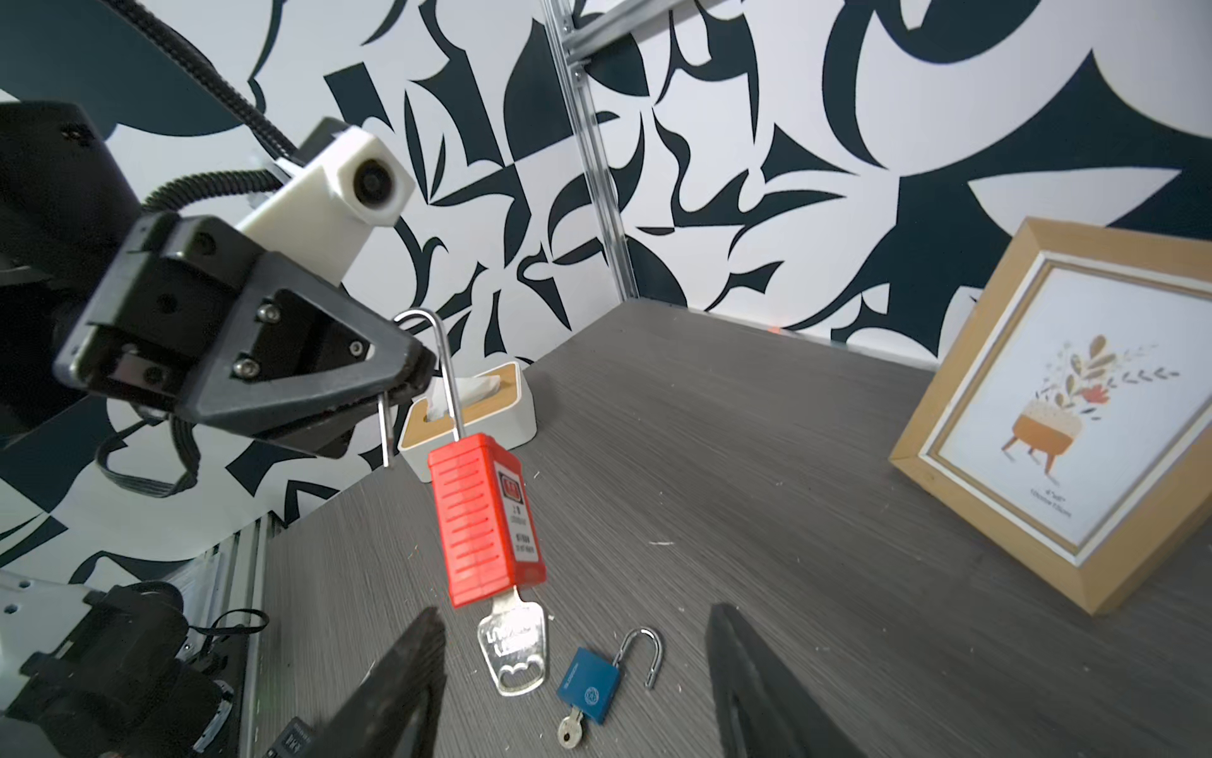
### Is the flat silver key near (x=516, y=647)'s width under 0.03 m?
yes

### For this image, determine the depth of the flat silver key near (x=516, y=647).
Estimated at 4.8 in.

